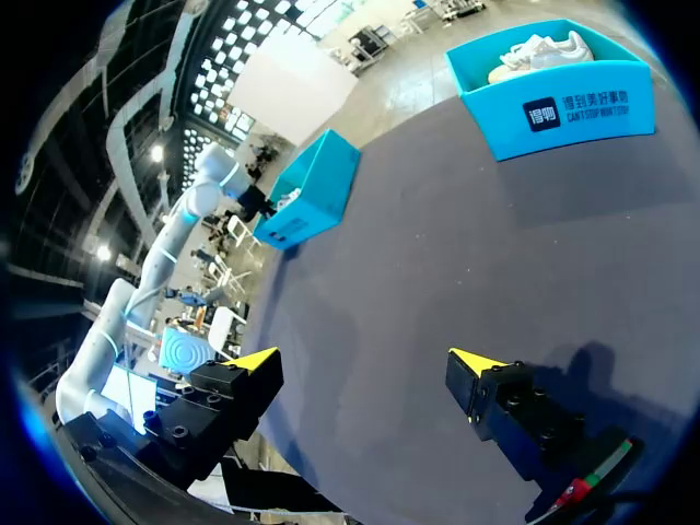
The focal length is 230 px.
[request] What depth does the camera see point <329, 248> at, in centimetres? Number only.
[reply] 59.4
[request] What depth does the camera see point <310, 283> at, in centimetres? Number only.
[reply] 60.0
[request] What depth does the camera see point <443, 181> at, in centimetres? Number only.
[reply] 39.8
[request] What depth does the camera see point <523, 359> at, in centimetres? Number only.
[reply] 20.2
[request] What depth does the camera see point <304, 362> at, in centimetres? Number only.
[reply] 48.7
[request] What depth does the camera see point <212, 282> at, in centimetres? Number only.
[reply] 495.8
